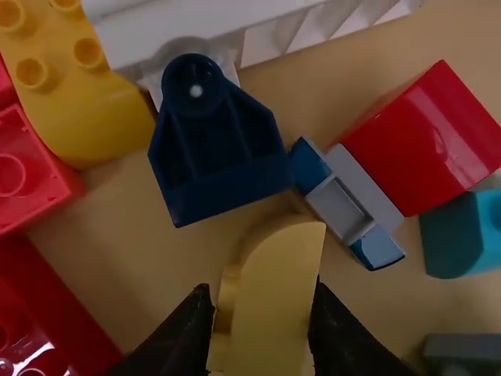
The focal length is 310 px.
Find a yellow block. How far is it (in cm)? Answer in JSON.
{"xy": [275, 306], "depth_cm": 7.9}
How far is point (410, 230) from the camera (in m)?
0.111
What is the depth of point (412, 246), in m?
0.111
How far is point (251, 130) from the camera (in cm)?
7.5
